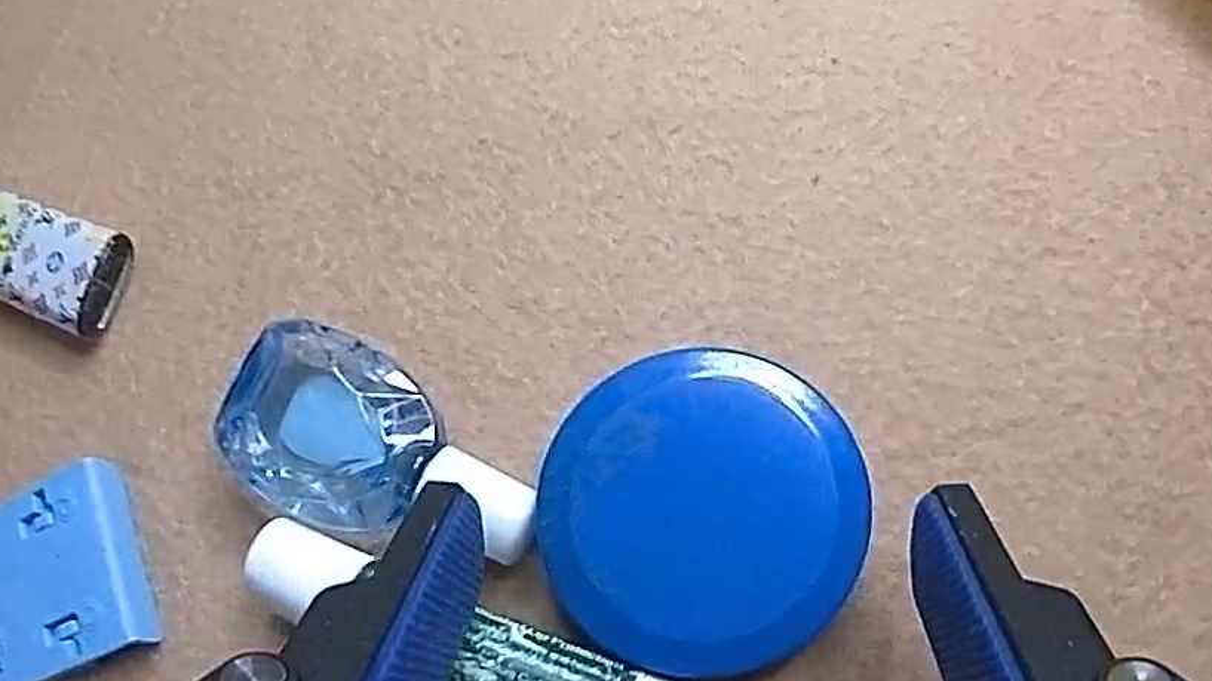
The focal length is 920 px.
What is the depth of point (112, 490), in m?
0.143
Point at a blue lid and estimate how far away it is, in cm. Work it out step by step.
Pixel: (700, 490)
Endpoints: (539, 514), (870, 514)
Span in the image = 870 - 539 = 331 px
Real span ≈ 4.9 cm
Distance from the camera = focal length * real span / span in the image = 920 * 4.9 / 331 = 13.6 cm
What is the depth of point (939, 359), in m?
0.151
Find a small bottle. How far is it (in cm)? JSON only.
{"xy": [330, 436], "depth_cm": 13.9}
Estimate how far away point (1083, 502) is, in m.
0.140
